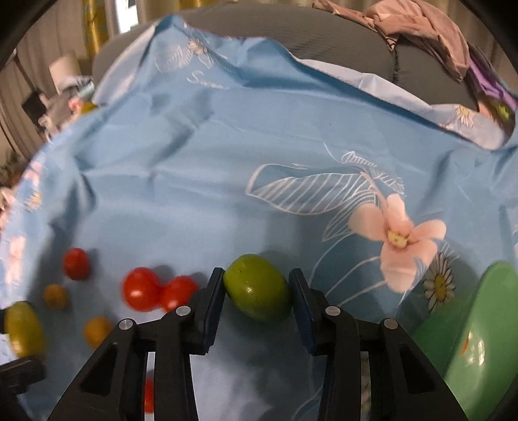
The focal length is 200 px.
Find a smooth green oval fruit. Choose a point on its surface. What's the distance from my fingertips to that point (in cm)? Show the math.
Where the fingertips would meet: at (259, 277), depth ~ 12.9 cm
Smooth green oval fruit: at (256, 287), depth ~ 9.8 cm
Ahead = object depth - fingertip depth = 9.8 - 12.9 = -3.1 cm
Right of the fingertips ~ -0.2 cm
Down from the fingertips ~ -0.4 cm
Distance = sqrt(ahead**2 + right**2 + down**2) = sqrt((-3.1)**2 + (-0.2)**2 + (-0.4)**2) = 3.1 cm
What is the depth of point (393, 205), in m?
0.15
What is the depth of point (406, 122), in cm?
26.5
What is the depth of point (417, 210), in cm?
15.5
